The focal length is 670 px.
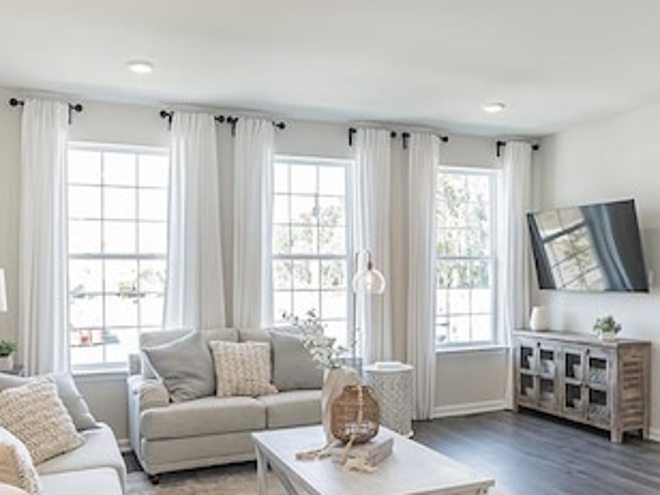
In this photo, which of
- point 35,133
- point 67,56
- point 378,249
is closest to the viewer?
point 67,56

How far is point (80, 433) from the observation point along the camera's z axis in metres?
3.61

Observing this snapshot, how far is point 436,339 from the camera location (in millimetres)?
6123

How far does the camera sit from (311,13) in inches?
135

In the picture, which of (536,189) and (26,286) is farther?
(536,189)

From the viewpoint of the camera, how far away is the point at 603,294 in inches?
225

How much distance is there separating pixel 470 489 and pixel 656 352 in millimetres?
3200

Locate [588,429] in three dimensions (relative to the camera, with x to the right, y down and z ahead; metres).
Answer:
(2.14, 1.51, 5.47)

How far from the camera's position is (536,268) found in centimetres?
640

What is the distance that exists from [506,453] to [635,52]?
282cm

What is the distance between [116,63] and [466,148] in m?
3.35

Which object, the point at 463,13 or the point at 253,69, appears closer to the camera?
the point at 463,13

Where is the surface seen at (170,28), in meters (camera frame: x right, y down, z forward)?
(-0.84, -1.15, 3.64)

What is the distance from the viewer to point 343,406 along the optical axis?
3.18 m

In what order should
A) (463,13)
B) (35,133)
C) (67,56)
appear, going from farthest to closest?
(35,133) → (67,56) → (463,13)

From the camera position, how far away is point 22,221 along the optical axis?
481 cm

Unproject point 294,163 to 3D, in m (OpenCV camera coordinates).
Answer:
(-0.29, -0.70, 5.76)

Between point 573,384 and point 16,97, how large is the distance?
4851 mm

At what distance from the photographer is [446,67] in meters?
4.31

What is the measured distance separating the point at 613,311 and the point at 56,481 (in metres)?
4.54

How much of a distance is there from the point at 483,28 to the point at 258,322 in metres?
2.81

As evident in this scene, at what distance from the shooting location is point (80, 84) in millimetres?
4713

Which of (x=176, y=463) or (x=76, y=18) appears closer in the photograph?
(x=76, y=18)
